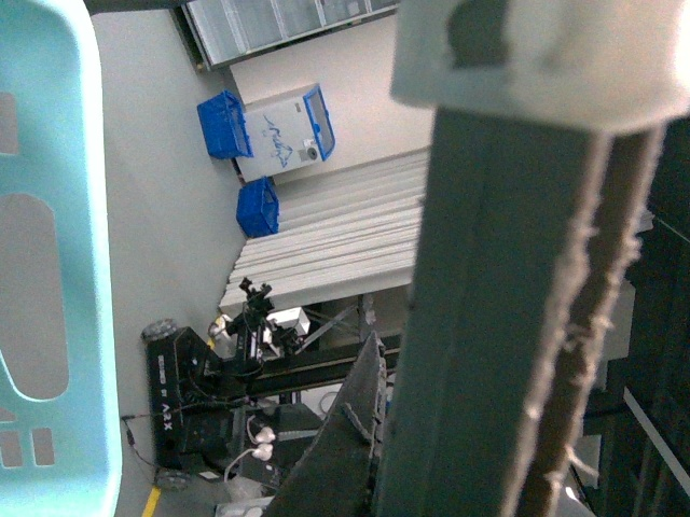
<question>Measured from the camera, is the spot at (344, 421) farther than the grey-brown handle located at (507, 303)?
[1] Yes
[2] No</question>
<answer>[1]</answer>
